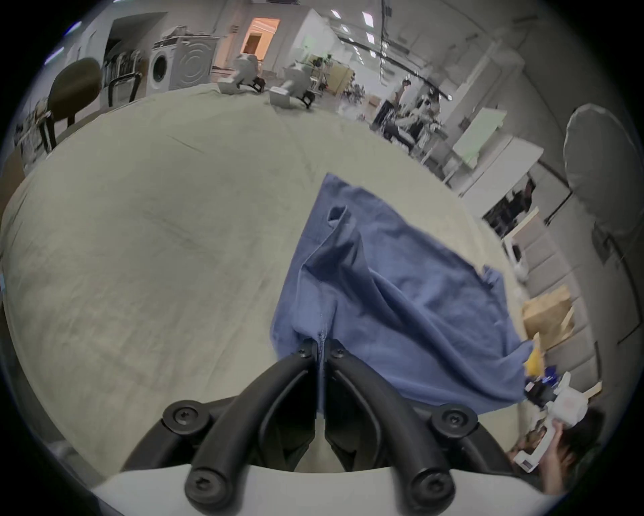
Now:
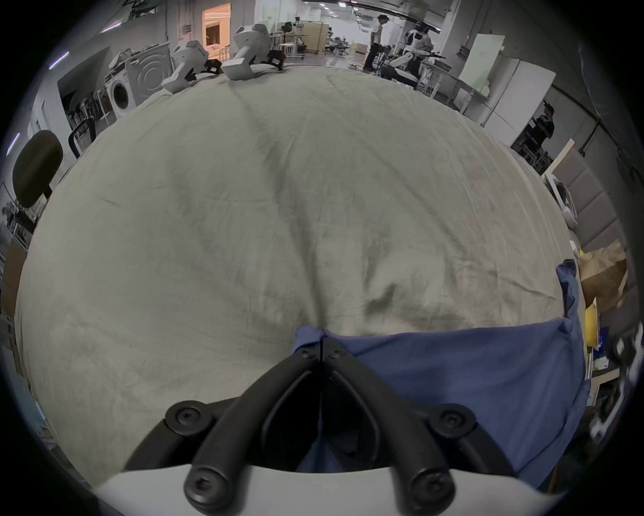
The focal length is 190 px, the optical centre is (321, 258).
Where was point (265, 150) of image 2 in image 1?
[300, 164]
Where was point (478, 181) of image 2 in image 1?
[422, 217]
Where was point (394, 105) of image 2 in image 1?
[380, 161]
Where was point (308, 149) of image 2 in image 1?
[322, 171]
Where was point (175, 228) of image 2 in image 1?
[249, 179]
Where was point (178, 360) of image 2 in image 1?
[242, 230]
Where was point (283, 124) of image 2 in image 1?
[310, 153]
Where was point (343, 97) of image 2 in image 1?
[347, 147]
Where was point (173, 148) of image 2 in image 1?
[240, 139]
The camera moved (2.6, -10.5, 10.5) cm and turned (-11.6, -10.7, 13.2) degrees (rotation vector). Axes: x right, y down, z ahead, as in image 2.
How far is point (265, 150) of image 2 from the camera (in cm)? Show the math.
Match in image 1: (300, 164)
Lens distortion: too large to triangulate
Depth by eye ≈ 15.3 cm
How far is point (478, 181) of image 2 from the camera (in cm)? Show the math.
Match in image 1: (422, 217)
Lens distortion: too large to triangulate
Depth by eye ≈ 19.6 cm
